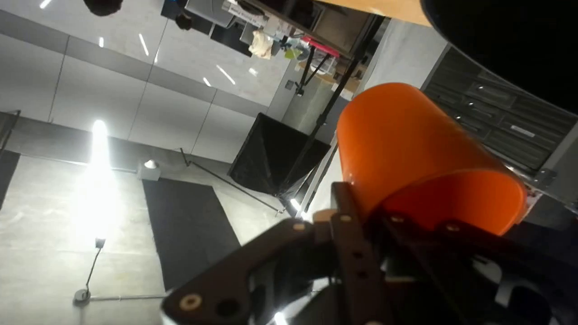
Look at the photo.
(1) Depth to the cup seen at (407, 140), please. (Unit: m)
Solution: 0.146 meters
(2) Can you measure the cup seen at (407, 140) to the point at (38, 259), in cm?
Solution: 368.1 centimeters
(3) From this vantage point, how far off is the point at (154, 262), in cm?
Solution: 352.8 centimeters
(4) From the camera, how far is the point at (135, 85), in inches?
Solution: 202.7 inches
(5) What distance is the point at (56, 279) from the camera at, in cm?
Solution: 284.0 centimeters
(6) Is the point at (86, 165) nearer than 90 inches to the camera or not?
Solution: No
